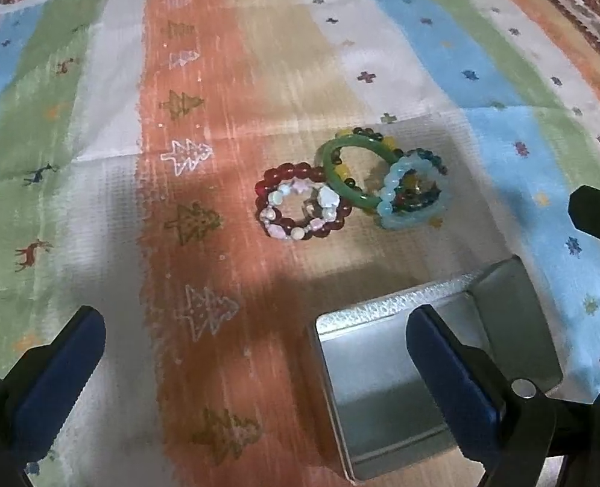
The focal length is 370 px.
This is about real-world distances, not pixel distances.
point (228, 397) to point (117, 442) straight line = 0.08 m.
point (228, 397) depth estimate = 0.21 m.
point (56, 17) distance to camera = 0.38 m.
range point (410, 281) to point (201, 102) = 0.24 m.
point (201, 102) depth estimate = 0.32 m.
depth of point (410, 281) = 0.27 m.
point (65, 453) camera distance = 0.18 m.
